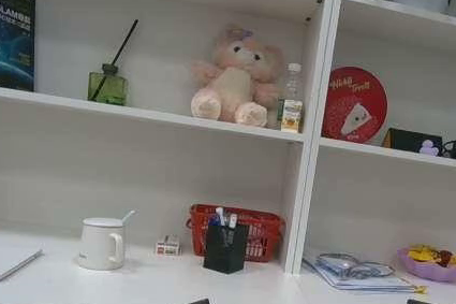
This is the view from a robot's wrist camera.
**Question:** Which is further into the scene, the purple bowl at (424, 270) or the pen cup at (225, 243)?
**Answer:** The purple bowl

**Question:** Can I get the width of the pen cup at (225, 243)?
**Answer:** Approximately 3.6 inches

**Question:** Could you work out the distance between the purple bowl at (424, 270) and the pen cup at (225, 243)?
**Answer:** Approximately 22.7 inches

